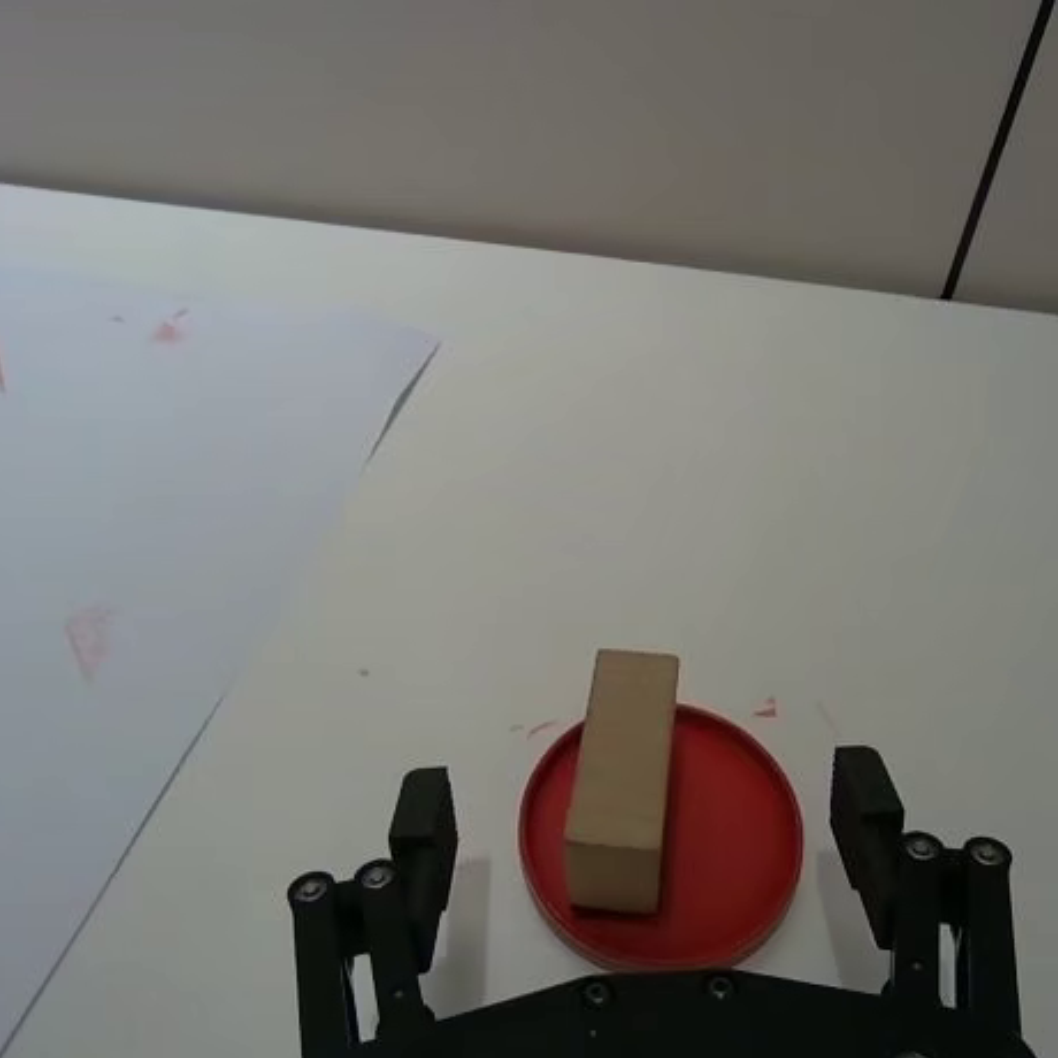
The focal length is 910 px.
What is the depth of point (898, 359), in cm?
34.2
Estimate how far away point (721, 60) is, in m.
0.324
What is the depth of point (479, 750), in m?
0.227
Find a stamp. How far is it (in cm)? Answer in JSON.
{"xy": [622, 776], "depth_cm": 18.6}
